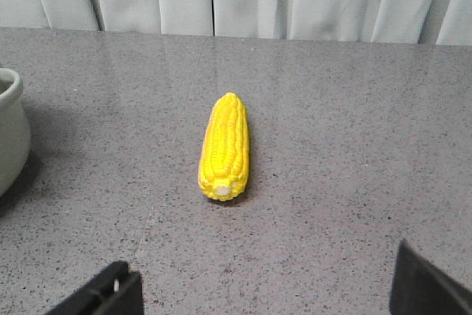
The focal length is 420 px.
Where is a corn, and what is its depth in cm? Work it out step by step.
Location: (223, 171)
Edges: (203, 143), (248, 149)
Span in the image = √((248 - 203)² + (149 - 143)²) = 45 px
True span ≈ 4.7 cm
Distance from the camera = focal length · true span / span in the image = 420 · 4.7 / 45 = 43.9 cm
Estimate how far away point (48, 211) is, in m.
0.41
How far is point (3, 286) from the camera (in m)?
0.35
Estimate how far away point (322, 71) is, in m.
0.65
